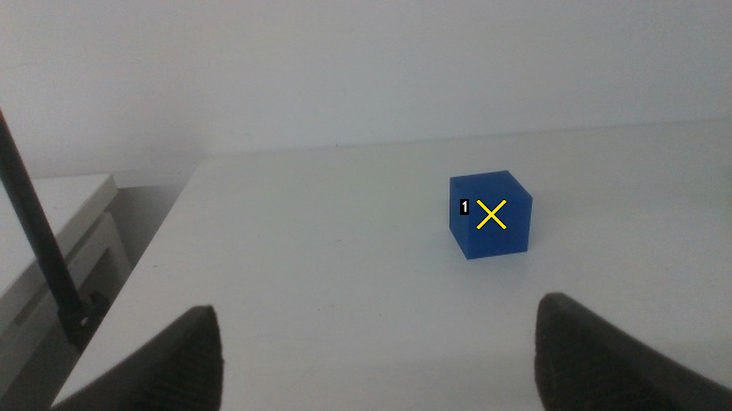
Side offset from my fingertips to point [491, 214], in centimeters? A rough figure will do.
9 cm right.
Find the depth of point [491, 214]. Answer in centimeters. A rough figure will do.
Approx. 40 cm.
